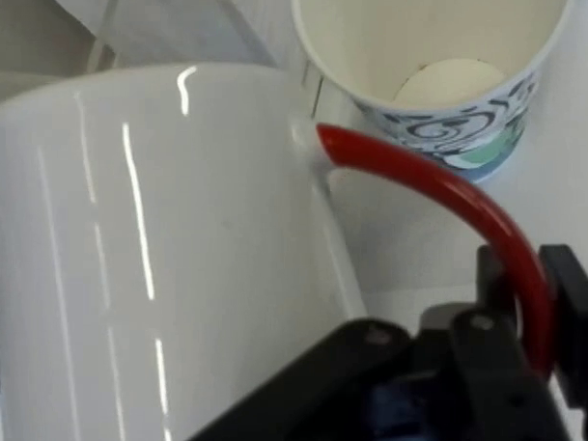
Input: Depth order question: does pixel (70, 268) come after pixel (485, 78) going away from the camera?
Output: nope
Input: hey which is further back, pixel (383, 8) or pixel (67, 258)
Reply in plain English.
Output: Looks like pixel (383, 8).
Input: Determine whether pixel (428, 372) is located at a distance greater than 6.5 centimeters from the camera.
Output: yep
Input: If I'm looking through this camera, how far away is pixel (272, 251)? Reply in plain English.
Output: Roughly 14.1 centimeters from the viewpoint.
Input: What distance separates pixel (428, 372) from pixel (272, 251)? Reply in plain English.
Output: Best guess: 3.9 centimeters.
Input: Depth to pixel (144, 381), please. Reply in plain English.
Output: I'd say 12.9 centimeters.
